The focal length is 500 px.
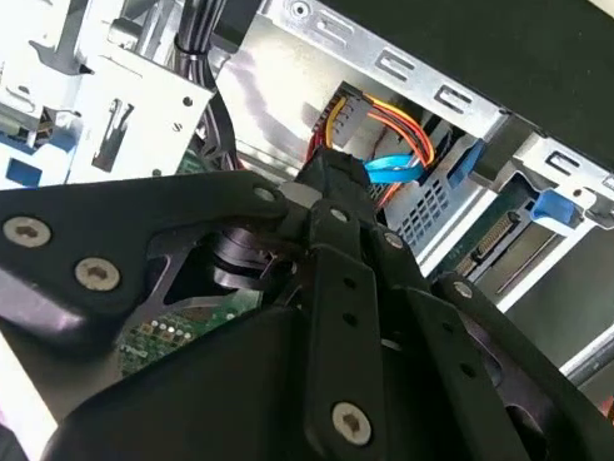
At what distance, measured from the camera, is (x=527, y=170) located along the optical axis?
193 mm

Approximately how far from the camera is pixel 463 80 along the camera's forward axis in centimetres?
14.6

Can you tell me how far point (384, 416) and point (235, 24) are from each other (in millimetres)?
115

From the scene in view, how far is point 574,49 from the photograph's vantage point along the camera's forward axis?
141 millimetres

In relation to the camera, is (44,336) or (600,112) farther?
(600,112)

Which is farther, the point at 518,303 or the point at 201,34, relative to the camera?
the point at 518,303

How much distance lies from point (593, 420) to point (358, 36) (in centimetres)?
11.0

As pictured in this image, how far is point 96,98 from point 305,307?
11.6cm

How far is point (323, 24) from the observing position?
0.140 metres

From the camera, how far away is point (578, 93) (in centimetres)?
14.8

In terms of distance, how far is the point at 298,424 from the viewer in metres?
0.063

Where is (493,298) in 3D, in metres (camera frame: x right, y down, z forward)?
(0.083, 0.030, 0.223)

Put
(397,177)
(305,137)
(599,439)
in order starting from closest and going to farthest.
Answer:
(599,439) < (397,177) < (305,137)

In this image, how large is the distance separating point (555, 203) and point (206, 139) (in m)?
0.148

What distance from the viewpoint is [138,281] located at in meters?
0.074

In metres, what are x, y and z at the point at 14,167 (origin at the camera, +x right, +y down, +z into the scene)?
(-0.100, -0.021, 0.165)

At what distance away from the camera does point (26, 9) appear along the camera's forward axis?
14.4 centimetres

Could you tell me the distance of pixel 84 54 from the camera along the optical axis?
0.499 feet

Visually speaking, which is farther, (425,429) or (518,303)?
(518,303)

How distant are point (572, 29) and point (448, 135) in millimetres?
115

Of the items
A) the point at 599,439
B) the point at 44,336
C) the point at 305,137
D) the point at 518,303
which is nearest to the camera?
the point at 44,336

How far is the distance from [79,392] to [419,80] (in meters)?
0.126

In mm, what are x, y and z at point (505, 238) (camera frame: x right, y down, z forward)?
(81, 3, 204)
